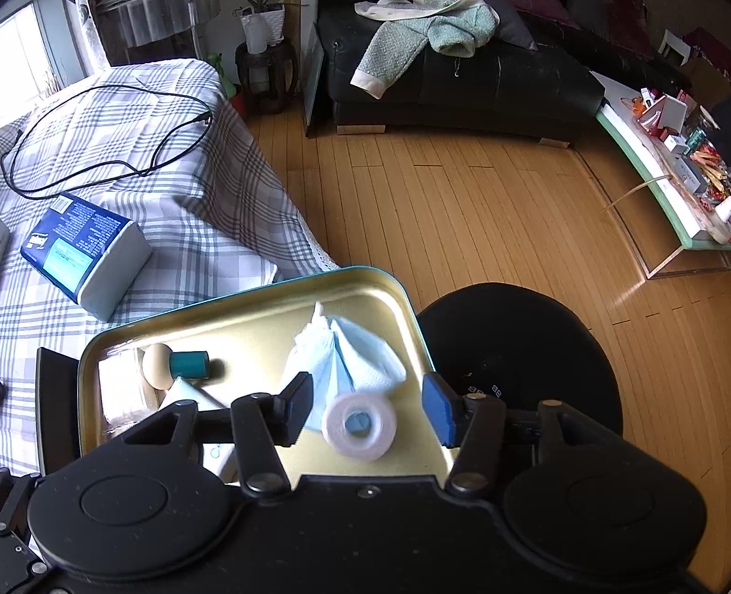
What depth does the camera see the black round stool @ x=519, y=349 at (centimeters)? 41.8
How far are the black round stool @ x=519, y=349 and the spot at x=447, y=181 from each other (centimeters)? 68.1
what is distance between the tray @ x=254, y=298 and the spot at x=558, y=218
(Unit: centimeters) 100.2
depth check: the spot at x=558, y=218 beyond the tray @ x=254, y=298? Yes.
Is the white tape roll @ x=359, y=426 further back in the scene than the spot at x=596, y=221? No.
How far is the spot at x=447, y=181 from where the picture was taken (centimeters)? 96.3
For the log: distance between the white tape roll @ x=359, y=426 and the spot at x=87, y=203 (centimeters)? 35.8
